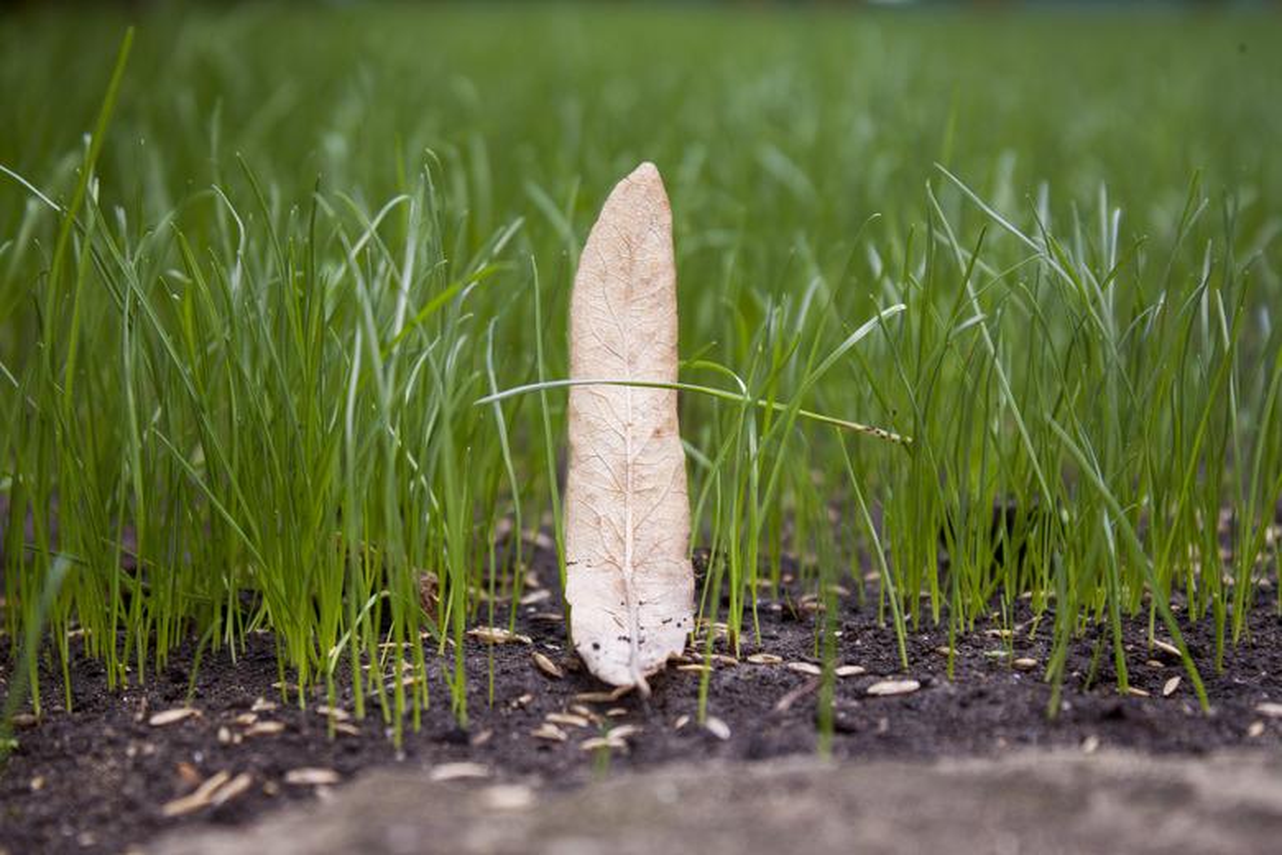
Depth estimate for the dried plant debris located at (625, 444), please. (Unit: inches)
~9 in
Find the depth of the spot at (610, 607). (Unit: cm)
~22 cm
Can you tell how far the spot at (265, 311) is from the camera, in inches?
~9 in
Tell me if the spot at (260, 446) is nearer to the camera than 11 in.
yes
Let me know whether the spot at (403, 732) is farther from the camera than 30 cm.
no
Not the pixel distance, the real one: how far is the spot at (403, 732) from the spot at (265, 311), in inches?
~2 in
